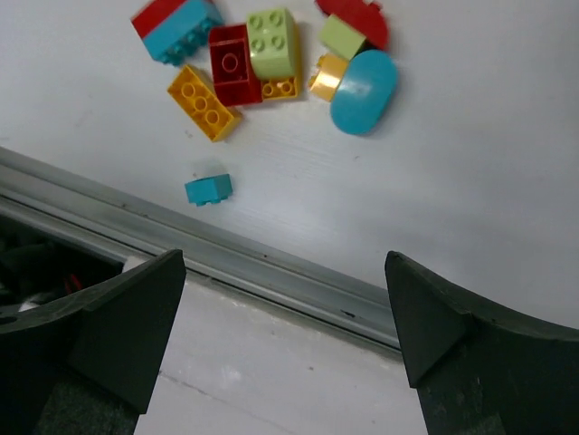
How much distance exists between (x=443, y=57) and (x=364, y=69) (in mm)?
68

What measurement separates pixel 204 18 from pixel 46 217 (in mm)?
322

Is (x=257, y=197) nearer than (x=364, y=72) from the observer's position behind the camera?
No

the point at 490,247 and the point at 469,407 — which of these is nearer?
the point at 469,407

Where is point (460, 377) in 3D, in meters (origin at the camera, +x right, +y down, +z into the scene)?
(0.038, 0.038, 0.082)

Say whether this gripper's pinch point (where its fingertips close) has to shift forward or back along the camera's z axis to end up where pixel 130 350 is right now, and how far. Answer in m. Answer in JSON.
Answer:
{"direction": "back", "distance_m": 0.045}

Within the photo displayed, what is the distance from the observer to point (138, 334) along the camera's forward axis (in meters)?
0.109

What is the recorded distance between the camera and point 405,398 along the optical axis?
0.354 m

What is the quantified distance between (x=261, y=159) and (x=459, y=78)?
18.0 centimetres

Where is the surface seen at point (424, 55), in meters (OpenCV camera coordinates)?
(0.101, -0.126, 0.279)

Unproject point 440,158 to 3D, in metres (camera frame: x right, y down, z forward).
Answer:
(0.119, -0.047, 0.295)

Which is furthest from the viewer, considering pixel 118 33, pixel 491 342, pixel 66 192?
pixel 66 192

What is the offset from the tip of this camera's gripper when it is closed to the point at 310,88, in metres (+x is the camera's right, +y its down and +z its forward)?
(0.016, -0.119, 0.132)

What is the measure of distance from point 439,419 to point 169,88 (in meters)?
0.318

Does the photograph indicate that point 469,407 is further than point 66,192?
No

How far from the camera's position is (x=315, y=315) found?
37.5cm

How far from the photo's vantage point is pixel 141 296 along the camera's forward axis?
0.111 metres

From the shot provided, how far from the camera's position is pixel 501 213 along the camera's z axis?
293mm

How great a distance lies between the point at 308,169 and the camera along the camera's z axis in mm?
327

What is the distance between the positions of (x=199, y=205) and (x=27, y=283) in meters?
0.217

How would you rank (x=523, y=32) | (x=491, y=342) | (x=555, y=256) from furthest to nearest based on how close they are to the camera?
(x=555, y=256), (x=523, y=32), (x=491, y=342)

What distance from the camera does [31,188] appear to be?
1.418ft

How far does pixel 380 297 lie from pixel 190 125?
250 mm

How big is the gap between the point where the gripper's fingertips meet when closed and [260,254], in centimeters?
22.1

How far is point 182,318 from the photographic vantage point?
0.399 metres

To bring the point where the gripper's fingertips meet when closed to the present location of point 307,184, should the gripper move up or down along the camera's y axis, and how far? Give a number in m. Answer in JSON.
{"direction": "up", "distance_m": 0.047}

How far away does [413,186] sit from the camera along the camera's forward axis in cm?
30.6
